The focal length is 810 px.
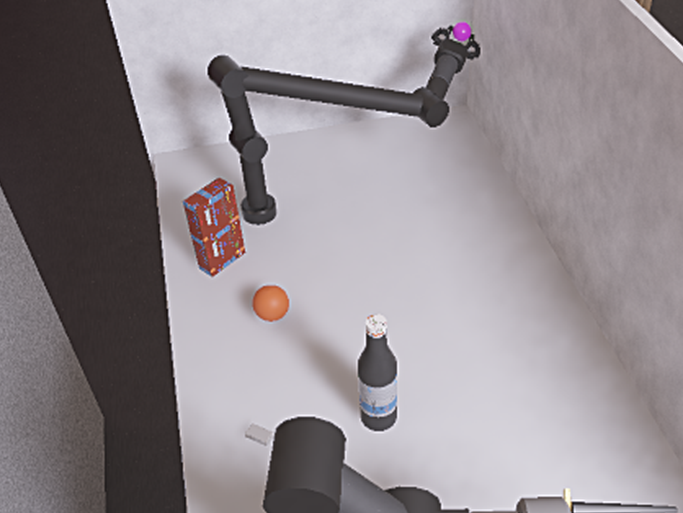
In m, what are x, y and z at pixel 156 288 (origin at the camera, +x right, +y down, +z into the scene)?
(-0.654, 0.114, 2.884)

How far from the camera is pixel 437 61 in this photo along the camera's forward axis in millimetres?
1638

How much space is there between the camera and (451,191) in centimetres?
172.7

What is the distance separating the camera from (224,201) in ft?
4.931

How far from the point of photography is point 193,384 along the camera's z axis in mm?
1382

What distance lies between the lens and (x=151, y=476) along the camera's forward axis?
2323 millimetres

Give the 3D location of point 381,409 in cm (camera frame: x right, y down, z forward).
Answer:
(6.3, 23.9, 125.0)

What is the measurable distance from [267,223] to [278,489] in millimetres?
952

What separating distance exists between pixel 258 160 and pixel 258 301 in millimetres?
306

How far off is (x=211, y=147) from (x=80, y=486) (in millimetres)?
914

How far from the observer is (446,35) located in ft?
5.484

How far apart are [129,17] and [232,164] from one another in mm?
369

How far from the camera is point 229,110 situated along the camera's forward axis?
59.09 inches

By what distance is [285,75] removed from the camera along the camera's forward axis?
147.1 centimetres
